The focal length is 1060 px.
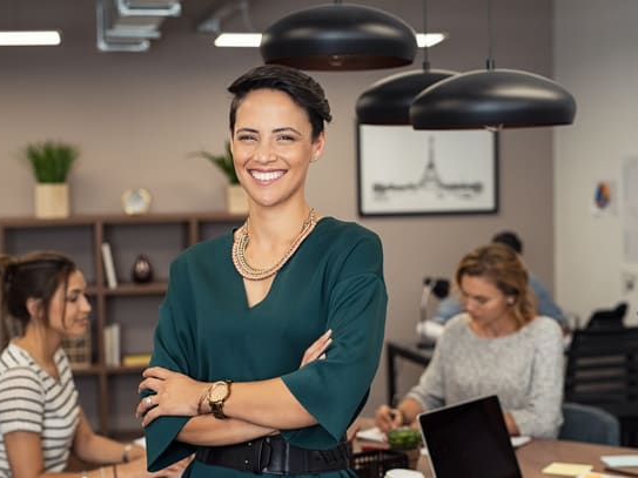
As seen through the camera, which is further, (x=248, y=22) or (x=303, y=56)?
(x=248, y=22)

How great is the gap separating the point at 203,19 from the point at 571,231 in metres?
3.01

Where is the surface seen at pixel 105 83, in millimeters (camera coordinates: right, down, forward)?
(-1458, -1058, 7264)

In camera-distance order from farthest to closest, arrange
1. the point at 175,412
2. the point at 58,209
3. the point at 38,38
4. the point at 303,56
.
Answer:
the point at 58,209 > the point at 38,38 > the point at 303,56 > the point at 175,412

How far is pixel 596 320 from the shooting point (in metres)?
6.15

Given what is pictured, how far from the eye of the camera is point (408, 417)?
3.93 metres

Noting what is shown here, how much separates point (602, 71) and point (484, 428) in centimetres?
454

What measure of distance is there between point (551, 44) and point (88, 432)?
5.35 metres

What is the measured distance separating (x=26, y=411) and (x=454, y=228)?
4987 mm

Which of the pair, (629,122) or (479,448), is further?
(629,122)

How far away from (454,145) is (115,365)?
113 inches

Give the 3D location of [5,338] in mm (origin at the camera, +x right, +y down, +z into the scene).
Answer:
(-2039, 649, 6925)

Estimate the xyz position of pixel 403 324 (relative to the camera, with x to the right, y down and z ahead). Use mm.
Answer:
(613, 621, 7714)

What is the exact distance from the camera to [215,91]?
7.42 metres

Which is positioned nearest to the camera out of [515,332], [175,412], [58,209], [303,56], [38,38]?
[175,412]

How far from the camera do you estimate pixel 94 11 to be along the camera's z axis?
7198mm

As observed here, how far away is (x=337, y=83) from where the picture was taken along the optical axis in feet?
24.8

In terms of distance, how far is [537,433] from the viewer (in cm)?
376

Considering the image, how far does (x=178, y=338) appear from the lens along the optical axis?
203 cm

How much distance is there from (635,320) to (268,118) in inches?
204

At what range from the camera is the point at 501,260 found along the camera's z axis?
4.07m

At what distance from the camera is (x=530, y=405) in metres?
3.86

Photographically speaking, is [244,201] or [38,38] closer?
[38,38]
